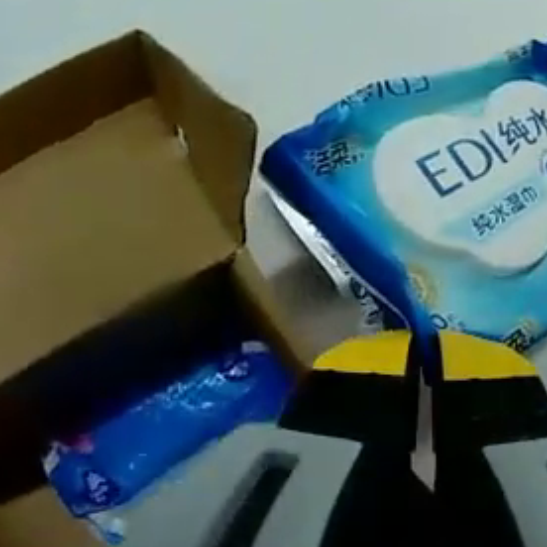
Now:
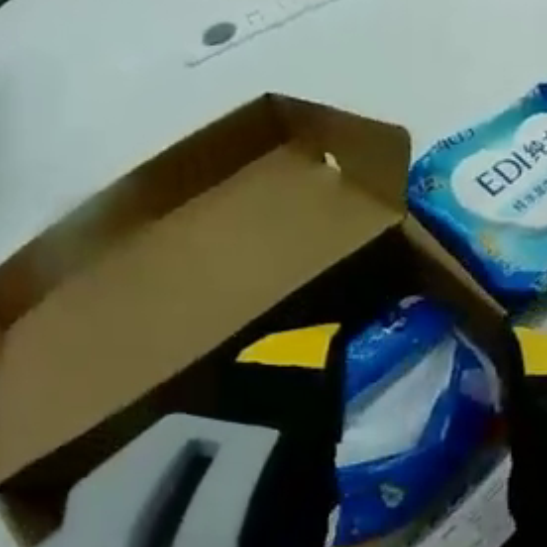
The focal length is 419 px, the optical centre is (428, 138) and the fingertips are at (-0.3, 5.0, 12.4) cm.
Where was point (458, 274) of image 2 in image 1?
[297, 343]
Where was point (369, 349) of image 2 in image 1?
[198, 396]
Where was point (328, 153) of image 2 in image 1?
[179, 126]
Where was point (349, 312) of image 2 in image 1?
[184, 342]
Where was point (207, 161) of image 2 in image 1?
[54, 109]
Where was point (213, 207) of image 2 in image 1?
[52, 168]
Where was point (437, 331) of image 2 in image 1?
[271, 398]
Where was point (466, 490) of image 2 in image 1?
out of view
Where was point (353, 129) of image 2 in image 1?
[202, 106]
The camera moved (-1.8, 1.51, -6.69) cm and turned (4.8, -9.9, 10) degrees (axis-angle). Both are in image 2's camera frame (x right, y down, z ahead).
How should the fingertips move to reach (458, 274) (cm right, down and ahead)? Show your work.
Match in image 1: (297, 343)
Lens distortion: too large to triangulate
Depth by eye ≈ 16.6 cm
Right of the camera ≈ 1.3 cm
Down from the camera ≈ 5.6 cm
From the fingertips = (right, down, depth) − fingertips = (1.3, 5.6, 16.6) − (-0.3, 5.0, 12.4) = (1.6, 0.6, 4.2) cm
Would closing now pinch that exact spot? no
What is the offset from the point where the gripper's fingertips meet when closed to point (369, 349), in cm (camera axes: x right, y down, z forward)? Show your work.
Match in image 1: (198, 396)
Lens distortion: too large to triangulate
Depth by eye ≈ 18.8 cm
Right of the camera ≈ -2.9 cm
Down from the camera ≈ 10.5 cm
From the fingertips = (right, down, depth) − fingertips = (-2.9, 10.5, 18.8) − (-0.3, 5.0, 12.4) = (-2.6, 5.5, 6.4) cm
Would closing now pinch that exact spot? no
